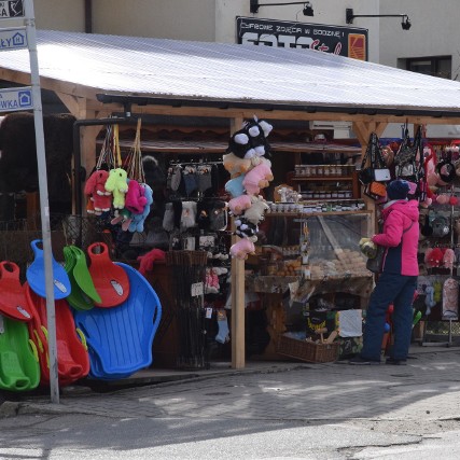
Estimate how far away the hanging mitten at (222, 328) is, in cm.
1369.5
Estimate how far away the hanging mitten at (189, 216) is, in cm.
1342.2
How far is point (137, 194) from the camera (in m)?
12.352
